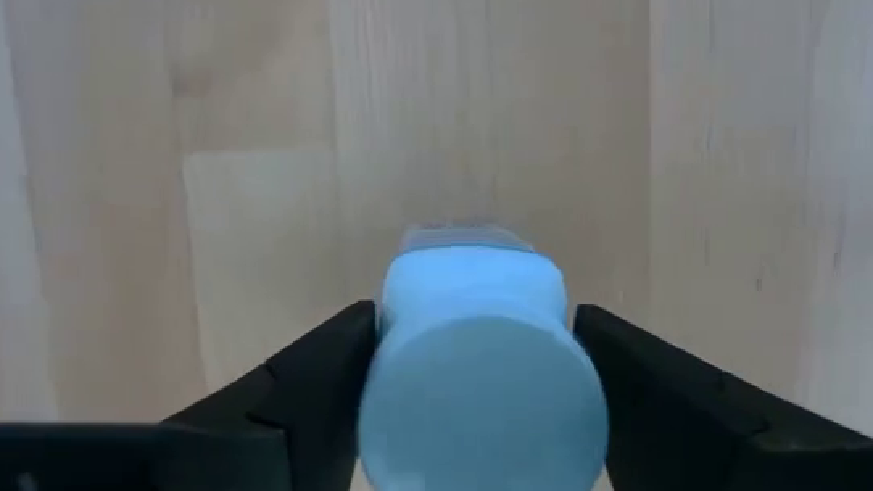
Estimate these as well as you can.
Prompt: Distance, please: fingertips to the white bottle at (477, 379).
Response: Roughly 33 millimetres.

